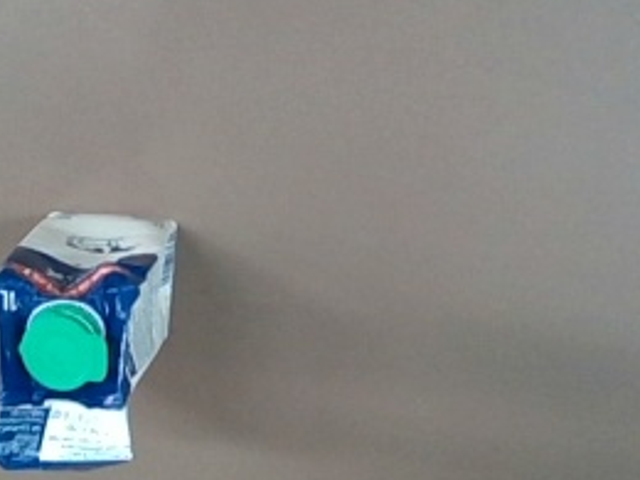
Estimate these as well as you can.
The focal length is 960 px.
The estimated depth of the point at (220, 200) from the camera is 552 millimetres.
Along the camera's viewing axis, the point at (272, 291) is 563 millimetres out.
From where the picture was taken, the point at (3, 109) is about 532 millimetres away.
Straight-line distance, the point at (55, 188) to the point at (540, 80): 288 millimetres.
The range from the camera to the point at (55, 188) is 542 millimetres.
